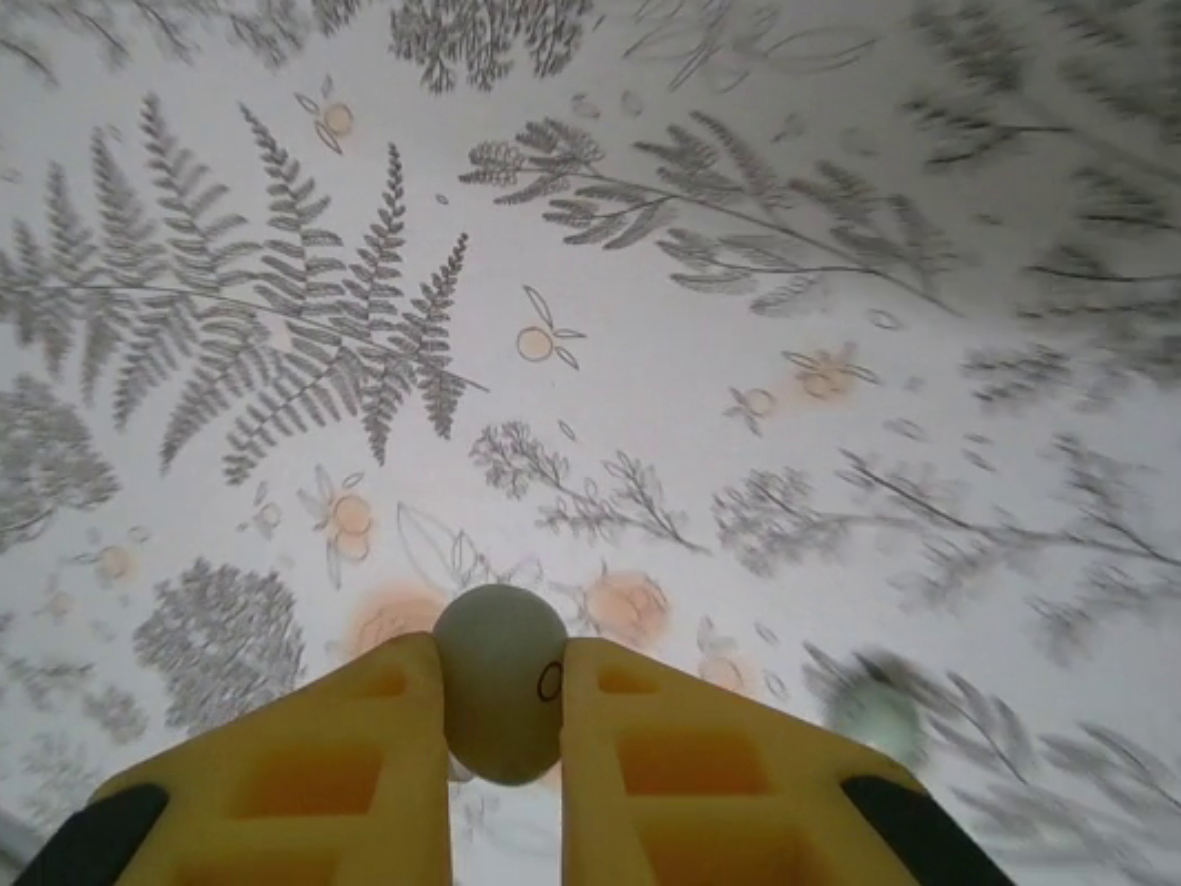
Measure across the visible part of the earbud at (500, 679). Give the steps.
Physical size: about 2.0 cm
Edge pixels: (500, 585), (500, 784)
Apparent size = 784 - 585 = 199 px
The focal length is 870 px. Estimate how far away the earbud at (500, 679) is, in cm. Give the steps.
Distance from the camera = focal length * physical size / apparent size = 870 * 2.0 / 199 = 8.7 cm
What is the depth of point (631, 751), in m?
0.069
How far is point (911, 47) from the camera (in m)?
0.173
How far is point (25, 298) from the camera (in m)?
0.252
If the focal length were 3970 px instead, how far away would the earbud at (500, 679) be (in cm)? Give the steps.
Distance from the camera = focal length * physical size / apparent size = 3970 * 2.0 / 199 = 39.9 cm
